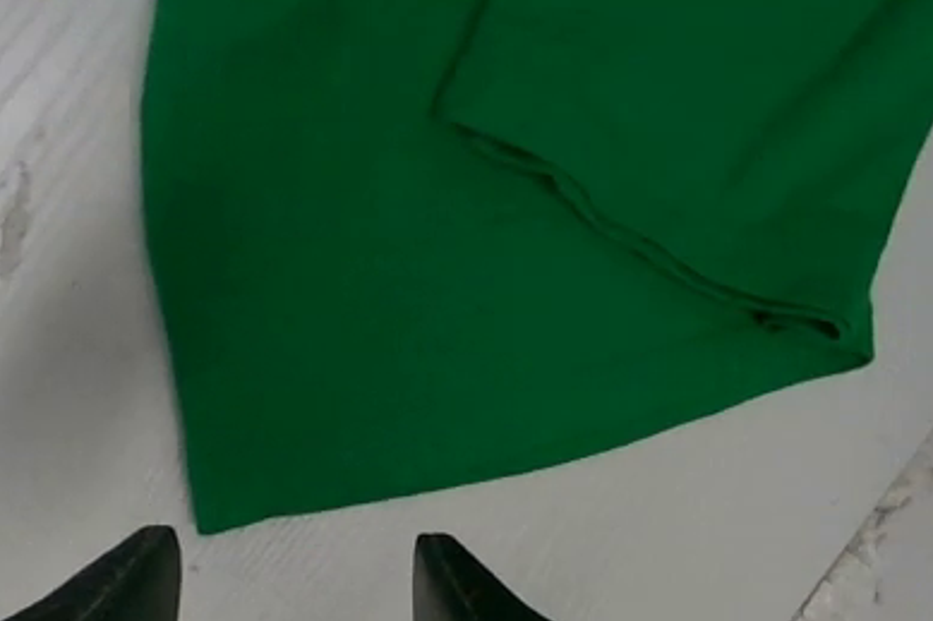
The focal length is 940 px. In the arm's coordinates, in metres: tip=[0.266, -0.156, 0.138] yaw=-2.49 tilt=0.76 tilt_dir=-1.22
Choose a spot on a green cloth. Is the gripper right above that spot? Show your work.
Green cloth: at (536, 142)
Where the gripper would land: (199, 438)
Offset right in the image ≈ 0.096 m
Offset up in the image ≈ 0.083 m
Image right, in the arm's axes = (cos(yaw), sin(yaw)) = (cos(-2.49), sin(-2.49)) = (-0.795, -0.606)
Image up, in the arm's axes = (-sin(yaw), cos(yaw)) = (0.606, -0.795)
Move = offset right · image right + offset up · image up = 0.096 · (-0.795, -0.606) + 0.083 · (0.606, -0.795) = (-0.026, -0.124) m
Target = tip + move = (0.266, -0.156) + (-0.026, -0.124) = (0.240, -0.280) m
Length of the move = √((-0.026)² + (-0.124)²) = 0.127 m
Lined up (within 0.02 m)? 0.127 ≥ 0.02, so no
